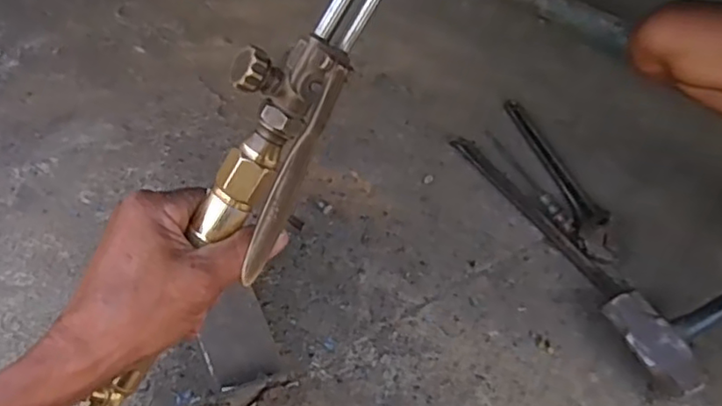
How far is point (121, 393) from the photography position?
0.358 meters

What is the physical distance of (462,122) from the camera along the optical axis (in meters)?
1.219

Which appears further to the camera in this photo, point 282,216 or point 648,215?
point 648,215

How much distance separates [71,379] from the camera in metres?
0.277

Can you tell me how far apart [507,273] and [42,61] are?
94.8 centimetres

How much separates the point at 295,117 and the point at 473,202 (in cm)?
83.0

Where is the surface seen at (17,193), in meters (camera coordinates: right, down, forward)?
(-0.580, -0.019, 0.928)

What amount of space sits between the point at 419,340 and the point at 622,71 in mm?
753

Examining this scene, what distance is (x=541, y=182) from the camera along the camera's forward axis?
3.791ft

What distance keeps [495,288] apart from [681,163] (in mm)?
455

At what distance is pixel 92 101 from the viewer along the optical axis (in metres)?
1.068

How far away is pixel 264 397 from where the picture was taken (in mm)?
740

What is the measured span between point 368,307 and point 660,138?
2.168 ft

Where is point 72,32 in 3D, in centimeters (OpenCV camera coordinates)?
(-59.9, -35.6, 117.4)

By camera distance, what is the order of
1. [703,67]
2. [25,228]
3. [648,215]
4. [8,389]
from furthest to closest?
[648,215] → [703,67] → [25,228] → [8,389]

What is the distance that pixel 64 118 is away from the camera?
1035mm

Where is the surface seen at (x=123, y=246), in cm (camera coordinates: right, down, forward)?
(-12.6, 2.3, 29.9)

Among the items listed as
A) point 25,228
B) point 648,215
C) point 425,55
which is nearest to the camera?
point 25,228

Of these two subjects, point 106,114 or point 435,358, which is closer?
point 435,358

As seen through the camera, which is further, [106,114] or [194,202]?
[106,114]

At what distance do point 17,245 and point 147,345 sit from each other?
73.2 cm

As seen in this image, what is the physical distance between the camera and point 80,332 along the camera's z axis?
0.286 m

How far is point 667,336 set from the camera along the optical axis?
3.082ft
